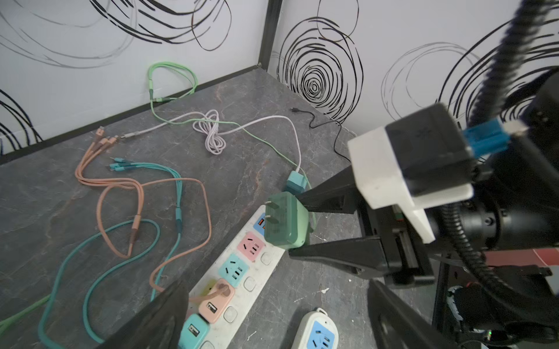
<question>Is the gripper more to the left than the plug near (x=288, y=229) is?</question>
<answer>Yep.</answer>
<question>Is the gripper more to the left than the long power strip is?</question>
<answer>Nope.</answer>
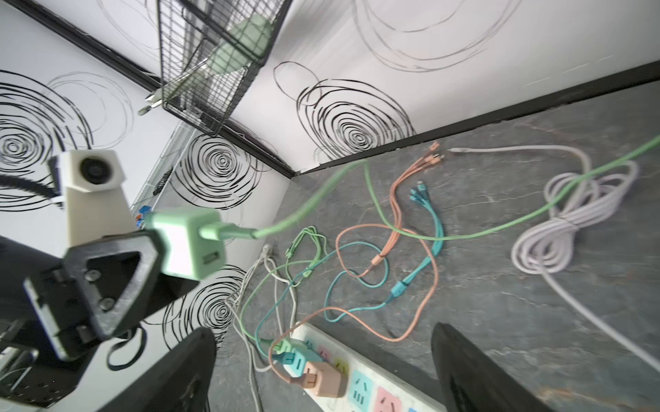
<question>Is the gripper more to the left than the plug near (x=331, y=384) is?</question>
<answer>Yep.</answer>
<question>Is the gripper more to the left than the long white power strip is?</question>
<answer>Yep.</answer>
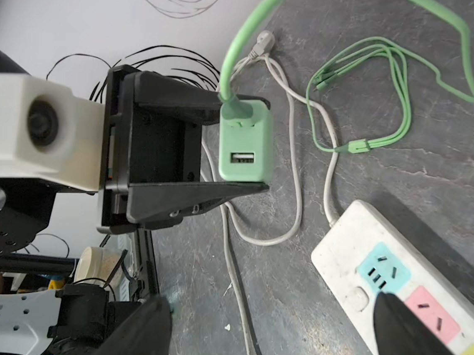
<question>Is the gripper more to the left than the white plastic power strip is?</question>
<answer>Yep.</answer>
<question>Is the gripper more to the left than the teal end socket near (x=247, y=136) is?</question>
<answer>Nope.</answer>
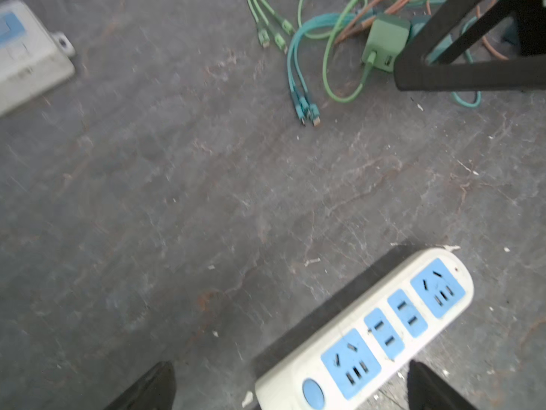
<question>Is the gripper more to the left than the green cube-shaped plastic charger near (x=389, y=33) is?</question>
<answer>Yep.</answer>
